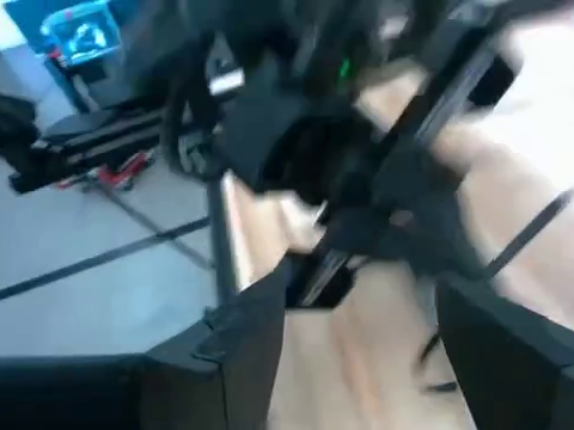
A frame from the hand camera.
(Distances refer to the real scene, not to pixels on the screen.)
The straight-line distance between the point at <331, 200> and the point at <244, 400> is 0.138 m.
The estimated depth of the point at <243, 343> from the camera is 0.067 m.
Depth-wise, of the point at <451, 139> and the point at <47, 282>, the nearer is the point at <451, 139>.
From the lens, the point at <537, 124> is about 0.375 m away.
Between the point at <451, 139> and the point at <47, 282>, the distance is 1.792 m.
In the real scene, the point at <537, 124> and the point at <203, 345> are separated by 0.428 m, point to point.
The distance from the camera to the point at <244, 400> is 0.069 m.
The distance from the camera to the point at <203, 345> comes out to 0.064 m.
